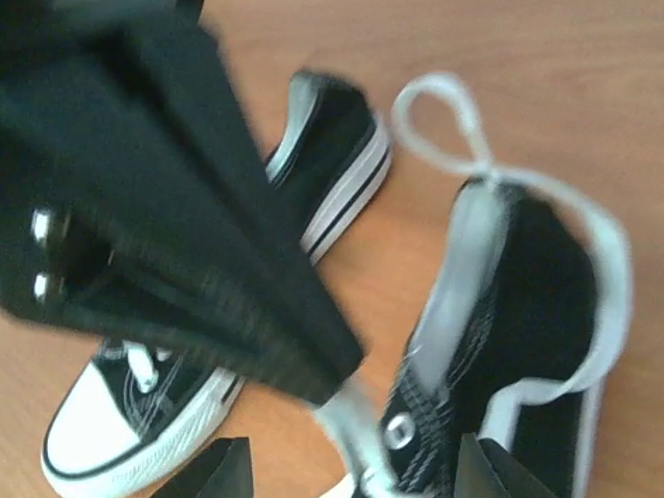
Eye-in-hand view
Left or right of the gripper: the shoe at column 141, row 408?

Left

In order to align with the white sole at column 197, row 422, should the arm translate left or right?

Left

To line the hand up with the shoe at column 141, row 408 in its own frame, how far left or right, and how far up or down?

Left: 10.0 centimeters; down: 9.7 centimeters

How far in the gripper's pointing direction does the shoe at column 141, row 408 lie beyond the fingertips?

13.2 centimeters

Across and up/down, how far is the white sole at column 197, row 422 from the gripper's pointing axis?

Left: 7.5 centimeters; down: 10.8 centimeters

